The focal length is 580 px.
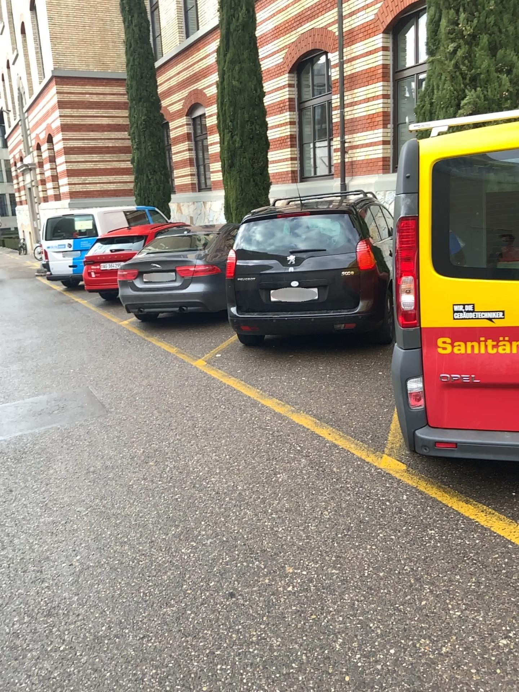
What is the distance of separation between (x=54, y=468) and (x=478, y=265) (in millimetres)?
2892

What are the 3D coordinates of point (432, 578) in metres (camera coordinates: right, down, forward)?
(0.73, 1.01, 2.42)

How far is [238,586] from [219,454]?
1.41 meters

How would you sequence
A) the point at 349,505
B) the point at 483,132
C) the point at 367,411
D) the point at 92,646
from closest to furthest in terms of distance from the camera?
the point at 92,646
the point at 483,132
the point at 349,505
the point at 367,411

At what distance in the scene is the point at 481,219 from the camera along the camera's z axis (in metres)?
2.71

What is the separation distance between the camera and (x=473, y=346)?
2.84 m

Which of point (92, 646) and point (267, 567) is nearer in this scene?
point (92, 646)

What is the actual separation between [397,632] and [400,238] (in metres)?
1.79

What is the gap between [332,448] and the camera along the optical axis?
3777mm

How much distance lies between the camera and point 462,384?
2906mm

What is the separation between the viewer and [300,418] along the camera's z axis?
170 inches

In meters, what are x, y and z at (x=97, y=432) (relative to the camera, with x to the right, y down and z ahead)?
(-1.21, 0.71, 4.32)

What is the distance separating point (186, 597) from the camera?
2449 millimetres

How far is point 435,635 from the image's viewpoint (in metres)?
2.12

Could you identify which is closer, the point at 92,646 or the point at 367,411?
the point at 92,646

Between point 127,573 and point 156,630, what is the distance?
42cm

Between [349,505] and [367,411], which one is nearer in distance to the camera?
[349,505]

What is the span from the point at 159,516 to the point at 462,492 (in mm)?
1632

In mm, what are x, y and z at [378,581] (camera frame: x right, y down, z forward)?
(508, 1028, 2436)

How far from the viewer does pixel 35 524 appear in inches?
123

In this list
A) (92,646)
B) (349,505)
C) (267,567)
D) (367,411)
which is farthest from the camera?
(367,411)

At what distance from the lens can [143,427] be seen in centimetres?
437

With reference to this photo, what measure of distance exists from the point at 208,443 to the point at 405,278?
1865mm
